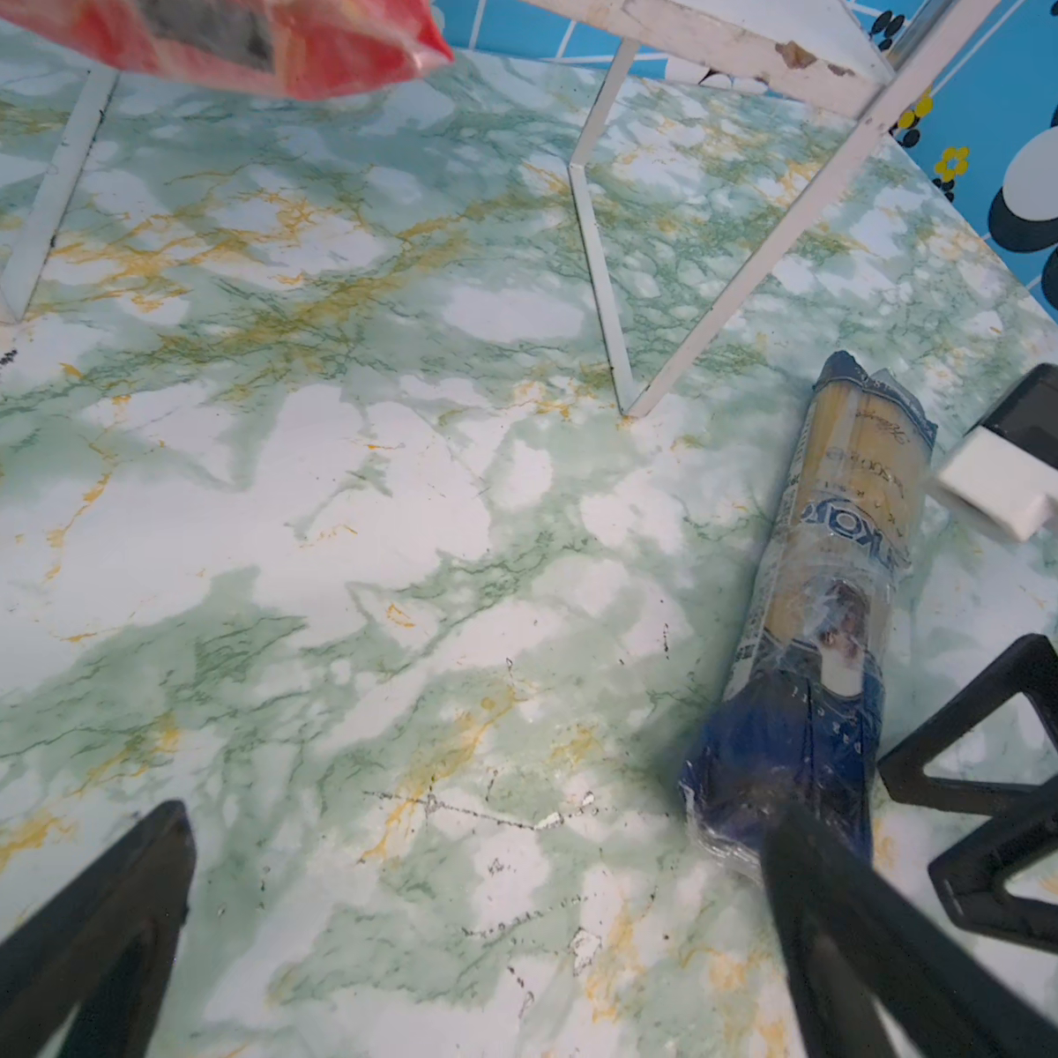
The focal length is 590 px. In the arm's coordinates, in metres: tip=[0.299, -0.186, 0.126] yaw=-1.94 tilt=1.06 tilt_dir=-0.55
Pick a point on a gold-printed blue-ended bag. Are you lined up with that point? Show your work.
Gold-printed blue-ended bag: at (819, 596)
Spot straight below the gripper: (361, 864)
Offset right in the picture ≈ 0.182 m
Offset up in the picture ≈ 0.091 m
Picture right, in the arm's axes = (cos(yaw), sin(yaw)) = (cos(-1.94), sin(-1.94)) = (-0.361, -0.933)
Picture up, in the arm's axes = (-sin(yaw), cos(yaw)) = (0.933, -0.361)
Move = offset right × picture right + offset up × picture up = 0.182 × (-0.361, -0.933) + 0.091 × (0.933, -0.361) = (0.019, -0.203) m
New position = tip + move = (0.299, -0.186) + (0.019, -0.203) = (0.318, -0.389) m
Distance to move = √(0.019² + (-0.203)²) = 0.204 m
Lined up (within 0.02 m)? 0.204 ≥ 0.02, so no
